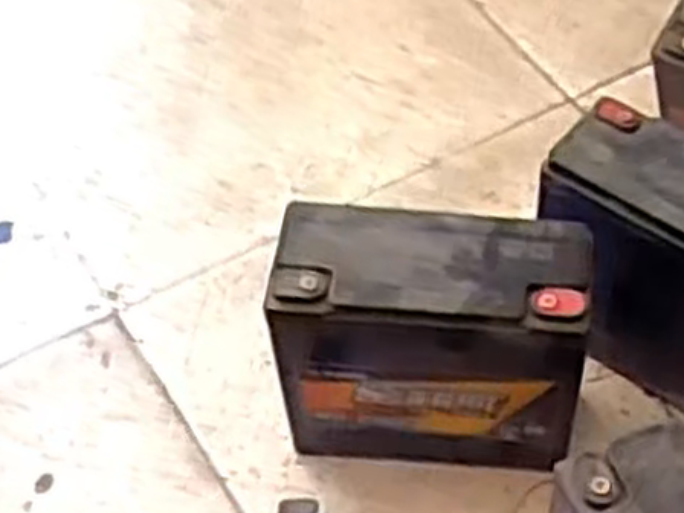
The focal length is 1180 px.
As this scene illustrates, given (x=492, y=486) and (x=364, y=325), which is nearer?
(x=364, y=325)

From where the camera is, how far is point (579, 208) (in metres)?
0.694

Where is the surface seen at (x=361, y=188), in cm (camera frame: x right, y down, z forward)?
(1.7, -5.3, 94.6)

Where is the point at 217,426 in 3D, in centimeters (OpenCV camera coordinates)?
(-8.1, 11.4, 81.0)

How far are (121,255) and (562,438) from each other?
0.361 m

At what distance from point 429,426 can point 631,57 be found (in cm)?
43.6

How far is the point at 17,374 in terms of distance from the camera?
849mm

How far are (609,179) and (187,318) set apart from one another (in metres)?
0.330

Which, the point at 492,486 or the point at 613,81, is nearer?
the point at 492,486

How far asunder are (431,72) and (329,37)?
97 mm

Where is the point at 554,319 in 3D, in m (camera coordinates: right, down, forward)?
(0.117, 0.034, 0.642)

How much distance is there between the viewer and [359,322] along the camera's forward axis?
66.2 cm

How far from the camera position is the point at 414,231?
68.1 cm

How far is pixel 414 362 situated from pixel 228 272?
24.6 centimetres

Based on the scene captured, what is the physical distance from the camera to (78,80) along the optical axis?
3.335 feet

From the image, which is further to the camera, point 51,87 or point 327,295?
point 51,87

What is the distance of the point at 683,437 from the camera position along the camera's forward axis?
23.05 inches

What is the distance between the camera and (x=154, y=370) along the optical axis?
84.5 cm

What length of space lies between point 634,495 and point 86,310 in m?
0.455

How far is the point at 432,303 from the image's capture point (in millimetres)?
655

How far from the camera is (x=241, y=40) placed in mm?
1053

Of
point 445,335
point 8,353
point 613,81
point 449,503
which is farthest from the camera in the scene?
point 613,81

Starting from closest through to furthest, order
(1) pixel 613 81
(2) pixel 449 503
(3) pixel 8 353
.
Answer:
(2) pixel 449 503 < (3) pixel 8 353 < (1) pixel 613 81
